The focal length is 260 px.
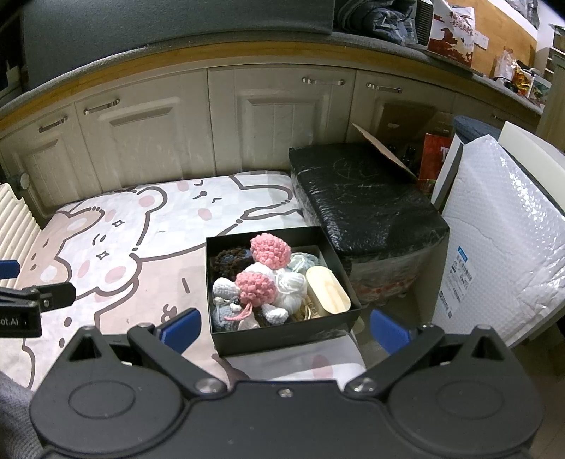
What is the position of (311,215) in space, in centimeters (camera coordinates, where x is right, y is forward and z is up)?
(4.3, 48.0, 5.2)

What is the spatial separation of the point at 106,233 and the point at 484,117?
115.2 centimetres

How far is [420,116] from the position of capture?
60.2 cm

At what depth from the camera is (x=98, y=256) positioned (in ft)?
1.431

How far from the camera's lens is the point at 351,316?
1.077 feet

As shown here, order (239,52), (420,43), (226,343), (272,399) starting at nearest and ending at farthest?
(272,399)
(226,343)
(239,52)
(420,43)

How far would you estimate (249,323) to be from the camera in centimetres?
30.9

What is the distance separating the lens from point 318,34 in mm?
409

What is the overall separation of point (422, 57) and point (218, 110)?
51.2 centimetres

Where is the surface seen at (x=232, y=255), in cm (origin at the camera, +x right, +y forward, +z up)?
(-8.6, 39.3, -1.7)

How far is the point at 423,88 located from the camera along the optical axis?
0.540 metres

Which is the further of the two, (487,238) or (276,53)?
(276,53)

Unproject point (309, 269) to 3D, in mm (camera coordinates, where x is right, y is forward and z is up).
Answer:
(31, 388, -37)

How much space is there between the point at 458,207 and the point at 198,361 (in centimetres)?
48.7

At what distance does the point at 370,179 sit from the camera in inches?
20.23

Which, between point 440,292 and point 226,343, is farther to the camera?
point 440,292

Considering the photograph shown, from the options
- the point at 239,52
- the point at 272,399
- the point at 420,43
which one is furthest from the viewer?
the point at 420,43

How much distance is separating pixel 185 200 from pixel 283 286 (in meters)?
0.371

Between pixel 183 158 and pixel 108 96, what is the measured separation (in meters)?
0.259

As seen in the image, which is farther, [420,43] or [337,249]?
[420,43]

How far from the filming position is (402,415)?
42 mm

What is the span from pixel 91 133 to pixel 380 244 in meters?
0.697

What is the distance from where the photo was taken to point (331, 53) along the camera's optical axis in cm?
44.7
